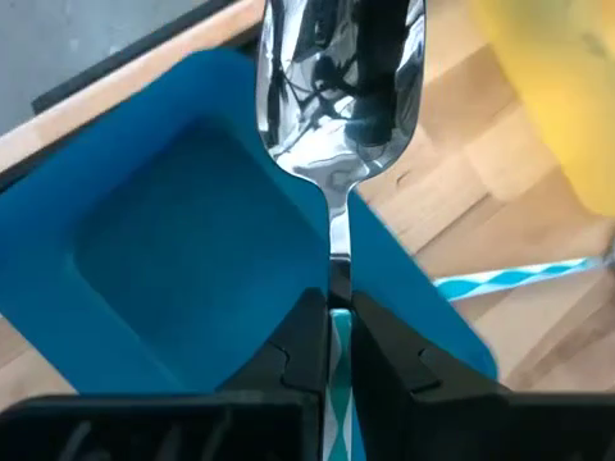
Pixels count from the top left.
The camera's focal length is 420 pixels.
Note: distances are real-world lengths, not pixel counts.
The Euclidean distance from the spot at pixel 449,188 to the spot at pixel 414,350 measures 0.188 m.
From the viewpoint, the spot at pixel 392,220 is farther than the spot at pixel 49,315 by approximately 0.078 m.
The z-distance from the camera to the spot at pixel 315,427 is 0.035 m.
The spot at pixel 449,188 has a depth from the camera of 0.243 m.
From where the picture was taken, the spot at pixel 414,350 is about 0.071 m away.
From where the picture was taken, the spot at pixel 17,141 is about 0.197 m away.
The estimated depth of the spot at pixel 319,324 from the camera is 0.082 m.
